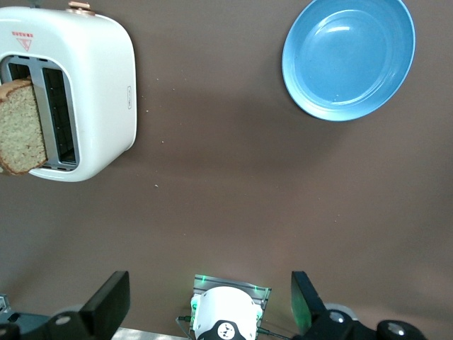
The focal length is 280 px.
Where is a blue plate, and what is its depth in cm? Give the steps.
Location: (350, 57)
Endpoints: (282, 60), (413, 60)
Size in pixels = 413 - 282 = 131 px
Actual size ≈ 19.8 cm
Depth = focal length * actual size / size in pixels = 280 * 19.8 / 131 = 42.3 cm
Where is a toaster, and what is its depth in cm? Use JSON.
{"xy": [99, 86], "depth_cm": 36.1}
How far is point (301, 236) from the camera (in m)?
0.611
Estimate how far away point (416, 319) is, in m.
0.696
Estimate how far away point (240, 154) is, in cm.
53.6
